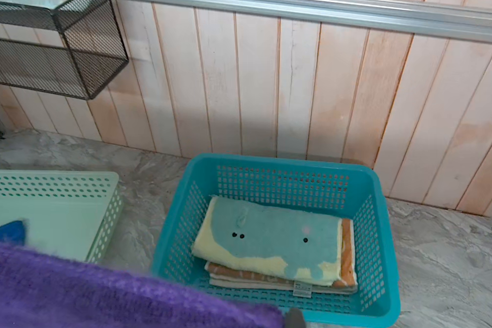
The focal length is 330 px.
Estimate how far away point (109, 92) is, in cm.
69.1
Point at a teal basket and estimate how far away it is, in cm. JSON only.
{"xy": [326, 188], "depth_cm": 62.8}
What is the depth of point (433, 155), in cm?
62.5
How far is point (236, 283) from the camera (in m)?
0.562
